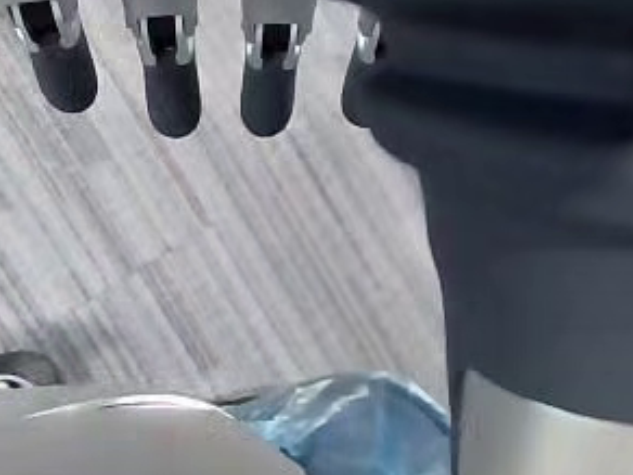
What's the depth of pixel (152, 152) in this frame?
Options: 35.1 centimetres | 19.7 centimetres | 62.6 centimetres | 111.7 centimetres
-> 62.6 centimetres
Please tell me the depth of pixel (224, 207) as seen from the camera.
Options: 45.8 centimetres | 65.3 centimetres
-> 65.3 centimetres
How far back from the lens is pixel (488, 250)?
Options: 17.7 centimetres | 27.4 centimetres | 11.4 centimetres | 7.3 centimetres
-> 7.3 centimetres
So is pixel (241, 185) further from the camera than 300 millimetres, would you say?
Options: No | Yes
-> Yes
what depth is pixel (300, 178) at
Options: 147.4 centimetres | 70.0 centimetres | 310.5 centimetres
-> 70.0 centimetres
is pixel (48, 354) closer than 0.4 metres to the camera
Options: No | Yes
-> No
